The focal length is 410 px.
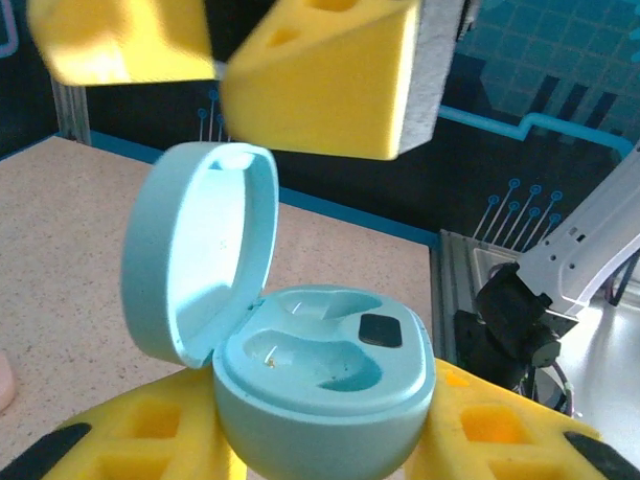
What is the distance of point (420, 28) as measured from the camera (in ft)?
0.246

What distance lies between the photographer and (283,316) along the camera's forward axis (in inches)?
3.29

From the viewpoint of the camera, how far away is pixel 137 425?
0.218ft

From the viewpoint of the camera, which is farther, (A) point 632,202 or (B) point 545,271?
(B) point 545,271

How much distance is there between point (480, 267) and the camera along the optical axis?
68.0 centimetres

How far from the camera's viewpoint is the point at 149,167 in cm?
71.3

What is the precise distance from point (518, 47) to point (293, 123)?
62.5cm

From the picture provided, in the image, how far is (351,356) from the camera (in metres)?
0.072

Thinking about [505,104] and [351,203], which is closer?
[505,104]

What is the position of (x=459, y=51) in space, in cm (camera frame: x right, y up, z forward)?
(20.5, 27.6, 59.1)

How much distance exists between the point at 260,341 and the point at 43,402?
39.5 cm

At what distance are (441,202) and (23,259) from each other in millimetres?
628

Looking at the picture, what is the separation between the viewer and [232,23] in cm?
14.2

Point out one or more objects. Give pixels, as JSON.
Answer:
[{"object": "charging case", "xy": [324, 387]}]

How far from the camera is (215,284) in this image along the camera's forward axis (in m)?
0.088

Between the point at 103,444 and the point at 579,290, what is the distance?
0.422 metres

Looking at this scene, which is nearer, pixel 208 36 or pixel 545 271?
pixel 208 36

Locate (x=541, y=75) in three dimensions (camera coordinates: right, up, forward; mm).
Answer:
(323, 239, 586)
